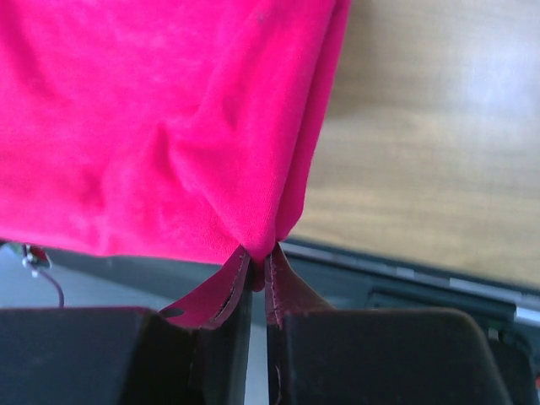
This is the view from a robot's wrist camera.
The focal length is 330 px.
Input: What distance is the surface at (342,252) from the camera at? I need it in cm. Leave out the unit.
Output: 29.0
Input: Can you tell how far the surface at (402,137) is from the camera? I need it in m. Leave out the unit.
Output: 0.211
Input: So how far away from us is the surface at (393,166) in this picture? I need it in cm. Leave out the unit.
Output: 22.5
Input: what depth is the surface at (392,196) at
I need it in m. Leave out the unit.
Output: 0.239
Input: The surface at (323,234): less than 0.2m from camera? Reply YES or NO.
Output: NO.
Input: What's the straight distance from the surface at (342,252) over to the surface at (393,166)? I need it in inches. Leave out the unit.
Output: 3.8
